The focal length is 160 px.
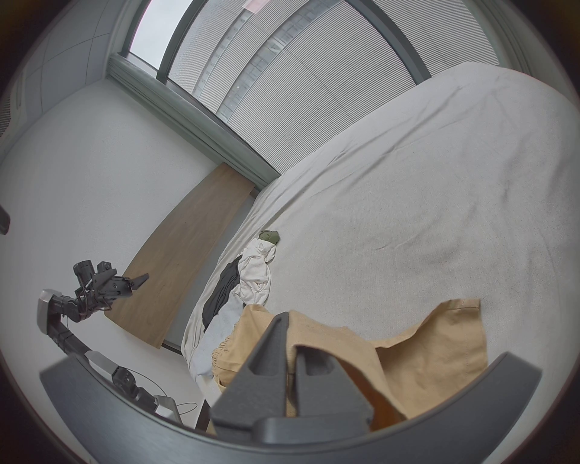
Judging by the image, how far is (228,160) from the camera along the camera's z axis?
1299 mm

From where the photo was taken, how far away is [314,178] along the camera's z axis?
666 mm

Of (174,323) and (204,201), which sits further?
(204,201)

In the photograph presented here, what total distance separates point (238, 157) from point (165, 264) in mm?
1019

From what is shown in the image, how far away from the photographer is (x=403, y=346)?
13.3cm

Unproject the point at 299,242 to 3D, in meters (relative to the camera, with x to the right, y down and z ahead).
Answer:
(0.031, 0.029, 0.464)

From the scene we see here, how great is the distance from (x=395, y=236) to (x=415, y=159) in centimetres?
21.9

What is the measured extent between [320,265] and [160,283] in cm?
95.9

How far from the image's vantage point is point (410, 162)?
0.968 ft

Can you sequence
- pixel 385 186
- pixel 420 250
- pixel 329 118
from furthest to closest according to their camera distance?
pixel 329 118 → pixel 385 186 → pixel 420 250

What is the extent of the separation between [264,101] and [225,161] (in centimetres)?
63.1

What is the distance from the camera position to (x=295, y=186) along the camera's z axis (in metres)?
0.807

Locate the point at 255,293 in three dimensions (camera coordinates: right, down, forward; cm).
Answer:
(-9.8, 18.0, 44.0)

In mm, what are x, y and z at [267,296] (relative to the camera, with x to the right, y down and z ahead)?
(-60, 177, 415)

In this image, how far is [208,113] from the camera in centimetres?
111.2

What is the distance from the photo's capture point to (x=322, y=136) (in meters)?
1.112

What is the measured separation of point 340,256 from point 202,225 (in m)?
1.045

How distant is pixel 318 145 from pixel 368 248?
1.170 meters

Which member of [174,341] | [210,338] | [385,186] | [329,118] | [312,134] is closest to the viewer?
[385,186]

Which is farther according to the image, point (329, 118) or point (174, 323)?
point (329, 118)

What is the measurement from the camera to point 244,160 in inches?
50.14

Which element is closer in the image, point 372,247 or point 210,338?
point 372,247

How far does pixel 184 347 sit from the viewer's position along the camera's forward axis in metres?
0.615
